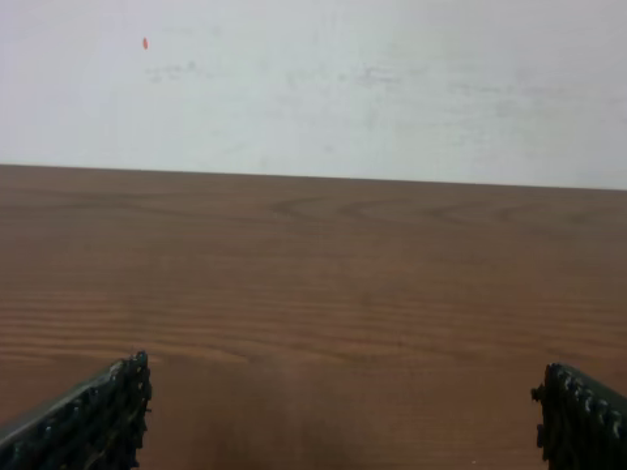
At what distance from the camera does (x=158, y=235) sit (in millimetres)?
466

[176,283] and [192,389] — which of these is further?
[176,283]

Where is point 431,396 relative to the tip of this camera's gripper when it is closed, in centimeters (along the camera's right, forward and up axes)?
(7.6, 20.0, -8.1)

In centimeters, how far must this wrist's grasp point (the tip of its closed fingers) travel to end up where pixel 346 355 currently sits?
24.0

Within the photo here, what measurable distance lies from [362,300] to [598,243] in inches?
13.03

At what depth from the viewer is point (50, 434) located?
2.75 inches

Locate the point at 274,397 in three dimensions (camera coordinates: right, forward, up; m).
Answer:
(-0.026, 0.294, -0.111)

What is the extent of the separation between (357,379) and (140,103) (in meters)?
0.452

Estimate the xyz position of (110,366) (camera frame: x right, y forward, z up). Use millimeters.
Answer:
(-143, 313, -93)

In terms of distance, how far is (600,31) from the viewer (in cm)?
52.7

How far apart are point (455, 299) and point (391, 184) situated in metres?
0.257

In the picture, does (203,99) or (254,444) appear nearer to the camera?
(254,444)

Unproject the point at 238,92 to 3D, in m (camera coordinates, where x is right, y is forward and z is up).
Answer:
(-0.095, 0.558, 0.184)

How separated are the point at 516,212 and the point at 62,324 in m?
0.523

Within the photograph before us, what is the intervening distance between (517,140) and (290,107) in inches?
13.11

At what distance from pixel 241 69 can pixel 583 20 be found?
44.9 centimetres

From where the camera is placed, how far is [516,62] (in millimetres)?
544

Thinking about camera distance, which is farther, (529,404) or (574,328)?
(574,328)

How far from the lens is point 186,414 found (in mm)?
281

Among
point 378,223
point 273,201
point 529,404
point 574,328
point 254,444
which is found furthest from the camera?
point 273,201

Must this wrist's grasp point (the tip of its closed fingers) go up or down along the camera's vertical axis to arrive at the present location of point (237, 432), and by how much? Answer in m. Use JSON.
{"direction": "down", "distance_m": 0.090}

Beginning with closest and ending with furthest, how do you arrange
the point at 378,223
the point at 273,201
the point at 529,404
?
the point at 529,404, the point at 378,223, the point at 273,201

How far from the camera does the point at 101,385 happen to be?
8.4cm

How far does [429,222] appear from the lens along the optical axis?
1.690 feet

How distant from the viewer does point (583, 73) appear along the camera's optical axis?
553mm

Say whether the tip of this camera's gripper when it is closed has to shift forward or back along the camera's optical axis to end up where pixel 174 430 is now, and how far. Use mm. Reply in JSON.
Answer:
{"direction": "forward", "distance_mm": 176}

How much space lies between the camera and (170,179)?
588 millimetres
